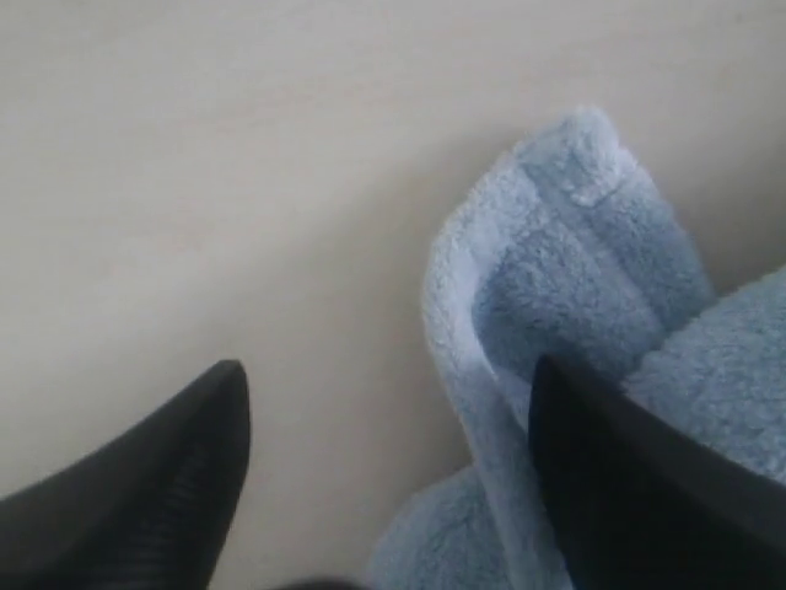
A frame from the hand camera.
Question: The towel near (563, 257) relative to the end effector axis, up/down, as seen from the wrist camera in millimeters? Count up as positive.
Answer: 26

Question: Measured only along the gripper's pointing direction, how far away from the fingertips is the towel near (563, 257) in millimeters?
Answer: 27

Question: Camera view: the towel near (563, 257) left or right of the gripper?
Answer: right

